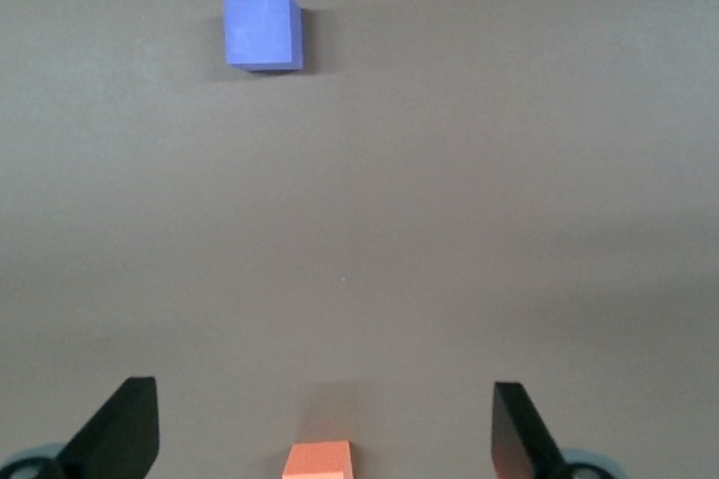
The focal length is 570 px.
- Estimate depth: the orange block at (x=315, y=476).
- 551 millimetres
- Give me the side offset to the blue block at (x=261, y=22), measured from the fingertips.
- left 79 millimetres
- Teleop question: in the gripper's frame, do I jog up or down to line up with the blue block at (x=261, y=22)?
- up
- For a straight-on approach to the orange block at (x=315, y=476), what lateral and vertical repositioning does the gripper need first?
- left 36 millimetres, then down 267 millimetres
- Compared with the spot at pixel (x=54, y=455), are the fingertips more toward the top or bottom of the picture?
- top
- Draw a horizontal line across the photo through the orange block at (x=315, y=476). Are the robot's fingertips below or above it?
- above
